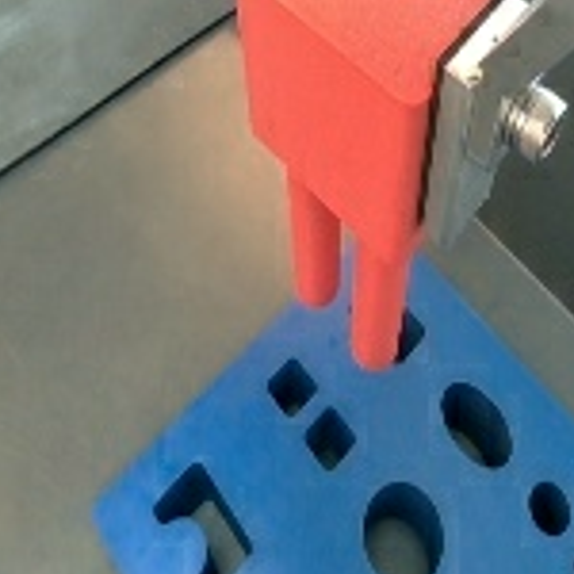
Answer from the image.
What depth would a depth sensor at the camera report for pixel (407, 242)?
Approximately 13.1 cm

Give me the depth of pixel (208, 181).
Approximately 48.7 cm

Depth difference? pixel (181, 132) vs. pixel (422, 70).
Approximately 40.1 cm

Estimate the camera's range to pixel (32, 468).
Approximately 39.7 cm

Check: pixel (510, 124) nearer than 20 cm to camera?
Yes

